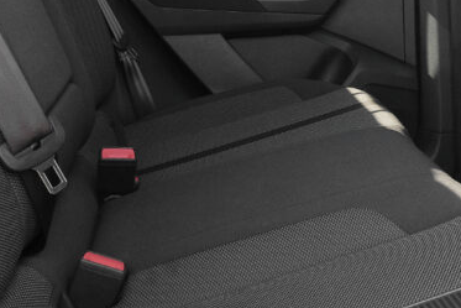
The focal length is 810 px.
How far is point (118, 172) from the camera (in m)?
1.067
